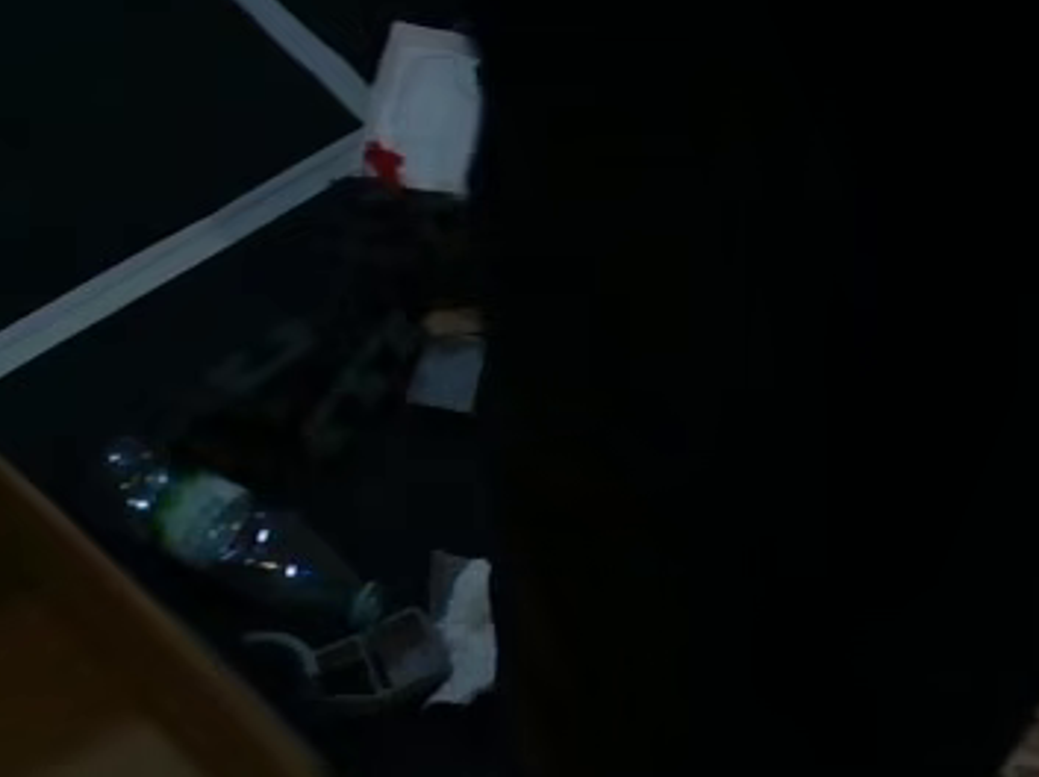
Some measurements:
Is the breadth of the bottle smaller than 90 mm? Reply YES or NO.
YES

Estimate the actual length of the bottle. Tell me briefly.
My estimate is 191 mm.

How far into the scene is the bottle, counting from the camera? Tell me briefly.
The depth is 709 mm.

